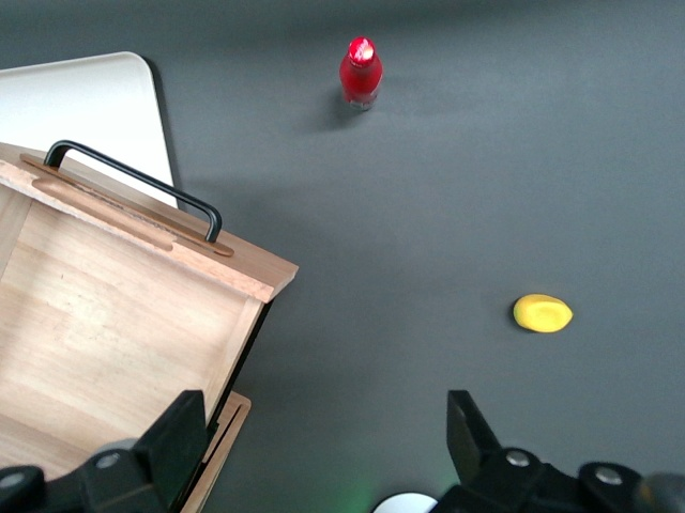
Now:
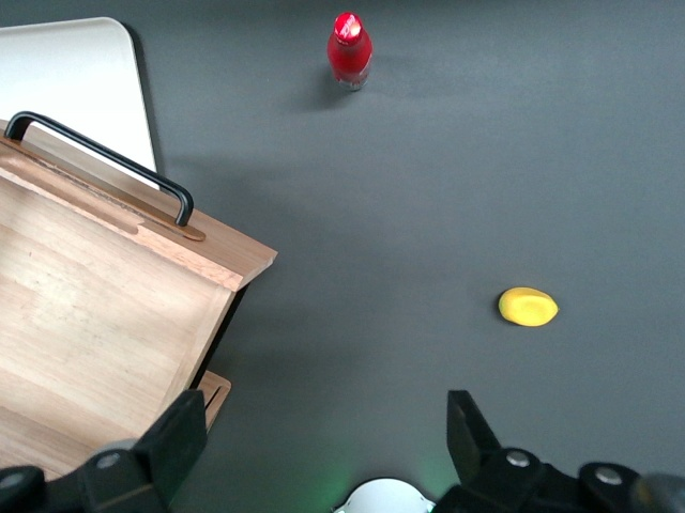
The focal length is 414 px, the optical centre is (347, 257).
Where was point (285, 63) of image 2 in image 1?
[297, 87]
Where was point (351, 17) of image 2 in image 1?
[364, 41]
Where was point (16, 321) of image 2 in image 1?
[48, 342]
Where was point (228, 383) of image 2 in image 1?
[248, 401]
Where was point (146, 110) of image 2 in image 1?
[164, 137]
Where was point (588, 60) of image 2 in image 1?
[586, 73]
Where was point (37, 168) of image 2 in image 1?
[75, 192]
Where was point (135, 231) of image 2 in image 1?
[169, 248]
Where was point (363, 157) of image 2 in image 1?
[374, 174]
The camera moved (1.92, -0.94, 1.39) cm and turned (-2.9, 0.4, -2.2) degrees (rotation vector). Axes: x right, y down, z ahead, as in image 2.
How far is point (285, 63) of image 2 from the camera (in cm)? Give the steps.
In image 1: (297, 87)
Lens distortion: small
Without the rotation = (297, 87) rotated by (2.9, -0.4, 2.2) degrees = (300, 60)
Parallax in x = 300 − 285 = 15 px
Pixels from centre = 300 − 347 = -47 px
Depth = (focal length × move right − pixels from centre × move ahead) ÷ parallax = (414 × 1.92 − (-47) × 1.39) ÷ 15 = (794.88 − (-65.33)) ÷ 15 = 860.21 ÷ 15 = 57.3 cm
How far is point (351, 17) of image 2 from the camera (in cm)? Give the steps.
In image 1: (364, 41)
Lens distortion: small
Without the rotation = (364, 41) rotated by (2.9, -0.4, 2.2) degrees = (370, 14)
Parallax in x = 370 − 351 = 19 px
Pixels from centre = 370 − 347 = 23 px
Depth = (focal length × move right − pixels from centre × move ahead) ÷ parallax = (414 × 1.92 − 23 × 1.39) ÷ 19 = (794.88 − 31.97) ÷ 19 = 762.91 ÷ 19 = 40.2 cm
